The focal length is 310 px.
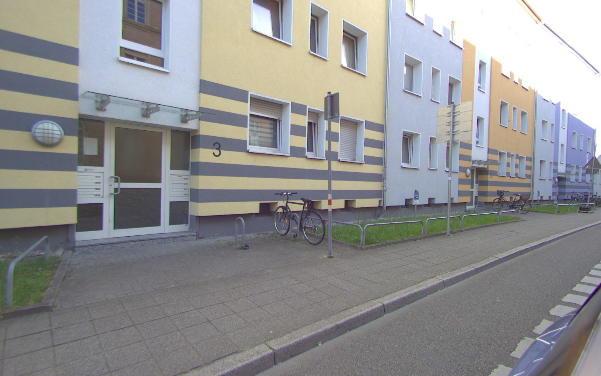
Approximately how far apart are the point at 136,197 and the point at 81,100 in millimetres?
1904

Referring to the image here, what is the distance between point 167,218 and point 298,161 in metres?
3.54

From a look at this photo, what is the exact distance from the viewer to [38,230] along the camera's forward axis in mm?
4938

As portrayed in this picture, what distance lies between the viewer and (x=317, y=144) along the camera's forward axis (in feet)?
30.1

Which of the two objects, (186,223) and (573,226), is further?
(573,226)

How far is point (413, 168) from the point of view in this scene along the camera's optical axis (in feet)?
39.8

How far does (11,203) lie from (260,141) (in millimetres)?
4911

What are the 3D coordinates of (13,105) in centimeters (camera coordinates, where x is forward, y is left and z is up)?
(459, 419, 112)

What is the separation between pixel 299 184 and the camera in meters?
8.40

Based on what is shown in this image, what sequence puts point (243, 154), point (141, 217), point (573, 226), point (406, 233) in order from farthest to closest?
point (573, 226)
point (406, 233)
point (243, 154)
point (141, 217)

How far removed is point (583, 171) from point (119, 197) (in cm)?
3624

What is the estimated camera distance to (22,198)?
4692 mm

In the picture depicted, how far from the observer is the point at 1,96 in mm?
4521

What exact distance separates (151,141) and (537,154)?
23.7 m

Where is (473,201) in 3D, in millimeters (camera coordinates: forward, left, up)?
(16278, -9249, -835)

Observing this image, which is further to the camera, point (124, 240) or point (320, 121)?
point (320, 121)

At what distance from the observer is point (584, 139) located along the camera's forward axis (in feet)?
90.2

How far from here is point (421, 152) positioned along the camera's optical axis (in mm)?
12441

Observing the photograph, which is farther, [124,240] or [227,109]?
[227,109]

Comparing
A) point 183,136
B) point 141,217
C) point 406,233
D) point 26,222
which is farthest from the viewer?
point 406,233

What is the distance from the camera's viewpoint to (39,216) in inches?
190

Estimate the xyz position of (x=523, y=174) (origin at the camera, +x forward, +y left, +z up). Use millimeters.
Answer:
(20268, -14826, 609)

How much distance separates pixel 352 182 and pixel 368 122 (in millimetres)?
2065
